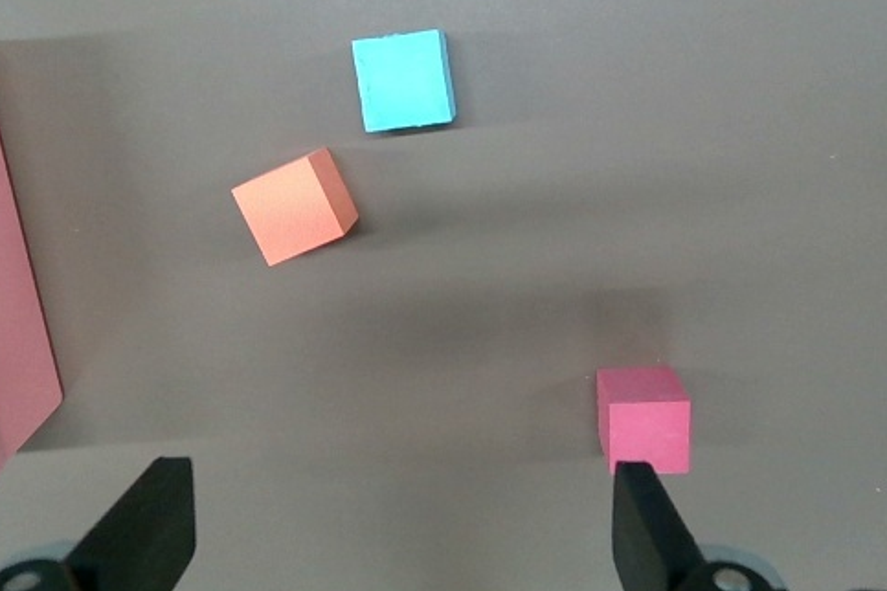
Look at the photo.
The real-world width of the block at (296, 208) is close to 7.3 centimetres.
